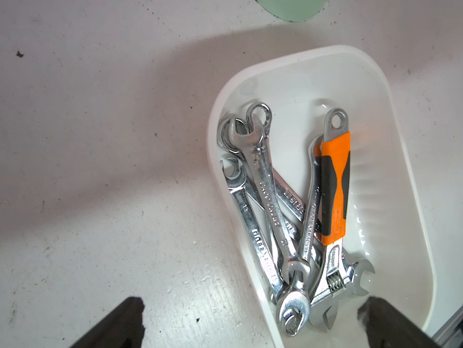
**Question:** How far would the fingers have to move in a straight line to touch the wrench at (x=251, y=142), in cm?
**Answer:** 13.2 cm.

